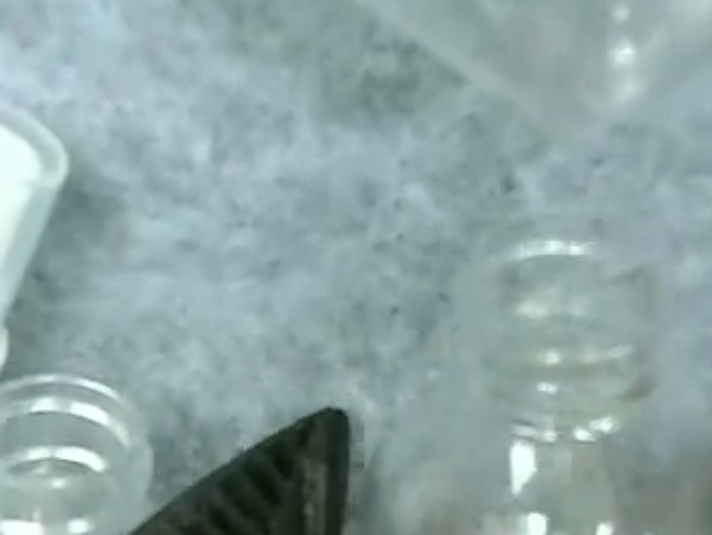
Prompt: What distance is the spot at pixel (124, 456) from the camera at?
1: 192 millimetres
2: 122 millimetres
Response: 2: 122 millimetres

Prompt: Distance, the spot at pixel (244, 449) to the spot at pixel (55, 369)?
Response: 25 millimetres.

Prompt: Depth of the spot at pixel (493, 119) from the viewer?
1: 612 millimetres
2: 100 millimetres
3: 182 millimetres
4: 334 millimetres
Response: 2: 100 millimetres

Prompt: What is the direct line distance between the spot at pixel (493, 119) and the spot at pixel (124, 456)?
1: 108 millimetres
2: 61 millimetres
3: 35 millimetres
4: 189 millimetres
Response: 2: 61 millimetres

